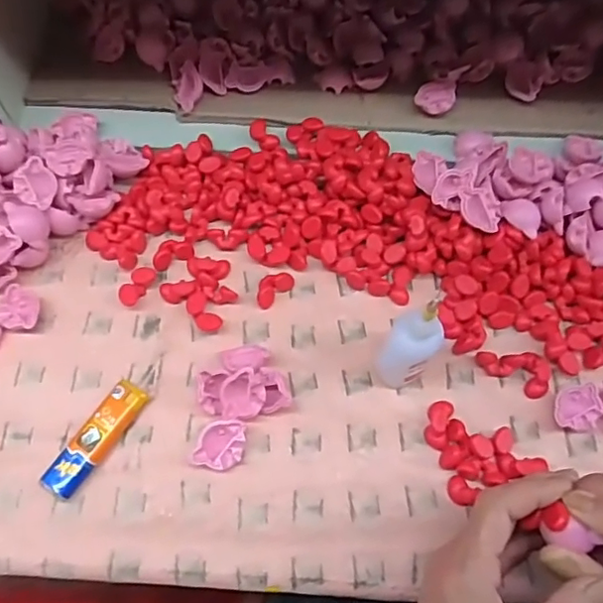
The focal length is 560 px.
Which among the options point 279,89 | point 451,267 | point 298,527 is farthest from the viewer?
point 279,89

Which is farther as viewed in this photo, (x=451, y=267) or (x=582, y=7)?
(x=582, y=7)

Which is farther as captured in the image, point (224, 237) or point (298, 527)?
point (224, 237)

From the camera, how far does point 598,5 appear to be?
1.627ft

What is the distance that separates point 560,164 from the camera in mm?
428

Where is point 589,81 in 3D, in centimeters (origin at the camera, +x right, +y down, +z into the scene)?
(24.9, -19.0, 48.3)

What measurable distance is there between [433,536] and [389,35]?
1.343 feet

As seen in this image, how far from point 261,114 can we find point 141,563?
35.0 cm

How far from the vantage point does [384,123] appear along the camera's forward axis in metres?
0.47

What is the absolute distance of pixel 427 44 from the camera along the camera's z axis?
0.49 meters

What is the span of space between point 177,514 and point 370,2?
1.467 ft

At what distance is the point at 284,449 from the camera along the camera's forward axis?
14.29 inches

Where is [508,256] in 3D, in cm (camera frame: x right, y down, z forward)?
(14.1, -3.1, 38.2)

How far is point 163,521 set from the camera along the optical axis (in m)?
0.35

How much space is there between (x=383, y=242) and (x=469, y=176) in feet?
0.26

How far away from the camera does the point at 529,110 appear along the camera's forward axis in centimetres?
46.9

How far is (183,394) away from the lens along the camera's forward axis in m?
0.38

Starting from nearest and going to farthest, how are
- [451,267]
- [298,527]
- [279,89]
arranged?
1. [298,527]
2. [451,267]
3. [279,89]

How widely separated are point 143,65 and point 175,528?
0.37 meters

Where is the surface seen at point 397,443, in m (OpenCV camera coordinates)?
(0.063, 0.093, 0.366)

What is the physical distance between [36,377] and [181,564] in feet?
0.52

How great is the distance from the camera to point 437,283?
16.38 inches

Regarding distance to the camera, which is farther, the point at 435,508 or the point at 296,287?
the point at 296,287
